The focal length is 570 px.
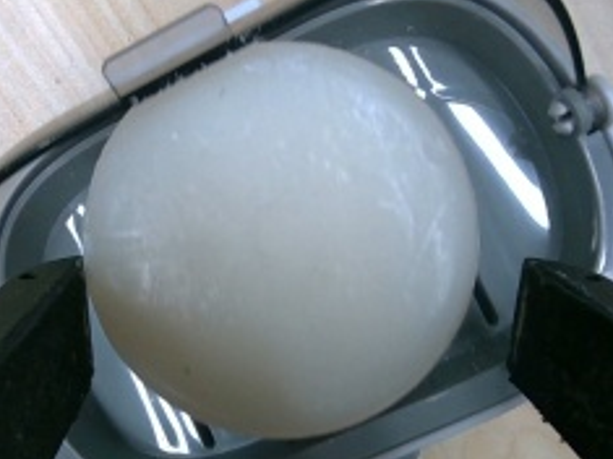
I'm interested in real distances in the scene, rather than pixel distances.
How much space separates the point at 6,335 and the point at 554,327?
0.08 meters

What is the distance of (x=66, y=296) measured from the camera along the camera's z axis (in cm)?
8.1

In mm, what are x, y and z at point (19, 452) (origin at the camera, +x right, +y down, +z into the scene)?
(-36, 28, 66)

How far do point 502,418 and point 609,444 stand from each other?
4.18 inches

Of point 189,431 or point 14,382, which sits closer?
point 14,382

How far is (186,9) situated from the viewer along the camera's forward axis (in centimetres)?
14.1

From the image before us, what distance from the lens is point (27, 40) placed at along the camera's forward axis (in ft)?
0.46

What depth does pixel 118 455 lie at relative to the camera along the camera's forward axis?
0.392ft

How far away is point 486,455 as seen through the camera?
6.98 inches

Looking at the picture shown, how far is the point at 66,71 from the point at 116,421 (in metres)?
0.09

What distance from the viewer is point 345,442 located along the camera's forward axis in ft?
0.38

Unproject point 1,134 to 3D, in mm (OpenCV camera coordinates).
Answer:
(-81, -25, 144)

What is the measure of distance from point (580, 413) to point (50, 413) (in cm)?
7.3

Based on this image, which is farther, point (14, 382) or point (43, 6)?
point (43, 6)

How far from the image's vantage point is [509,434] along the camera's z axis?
0.18 m

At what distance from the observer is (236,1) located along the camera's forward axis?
14.2 cm
